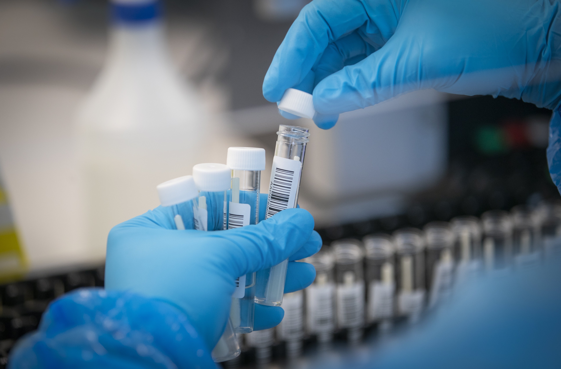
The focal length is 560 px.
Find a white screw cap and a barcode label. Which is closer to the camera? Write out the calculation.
White screw cap: pixel (177, 191), depth ≈ 27.2 cm
Barcode label: pixel (283, 185), depth ≈ 30.2 cm
Comparison: 27.2 < 30.2
Closer to the camera: white screw cap
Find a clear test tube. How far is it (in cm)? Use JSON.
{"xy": [215, 222], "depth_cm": 31.9}
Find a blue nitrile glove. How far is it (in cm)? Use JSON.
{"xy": [207, 262], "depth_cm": 27.2}
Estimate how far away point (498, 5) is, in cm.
31.5
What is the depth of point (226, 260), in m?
0.28
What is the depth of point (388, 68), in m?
0.31
